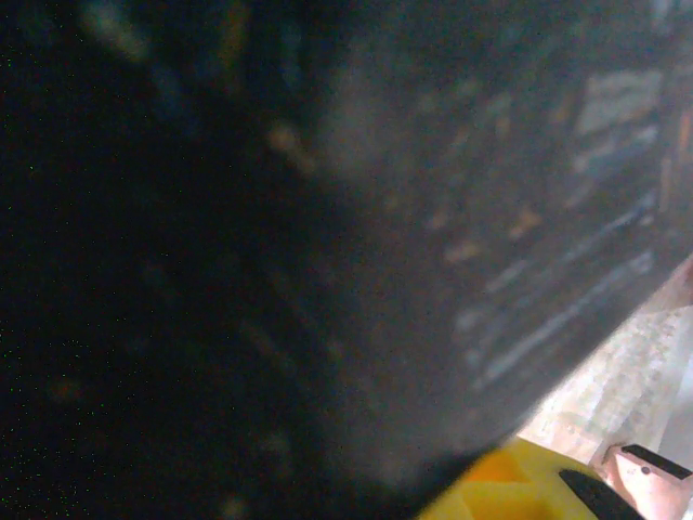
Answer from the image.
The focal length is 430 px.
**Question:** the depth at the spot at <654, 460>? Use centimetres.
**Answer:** 33.8

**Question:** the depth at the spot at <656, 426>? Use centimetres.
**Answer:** 43.6

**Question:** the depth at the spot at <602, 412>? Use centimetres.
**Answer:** 31.5

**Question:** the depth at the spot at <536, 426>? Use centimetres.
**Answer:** 24.5

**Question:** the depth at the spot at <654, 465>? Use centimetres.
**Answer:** 32.8

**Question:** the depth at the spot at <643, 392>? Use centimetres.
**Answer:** 37.4

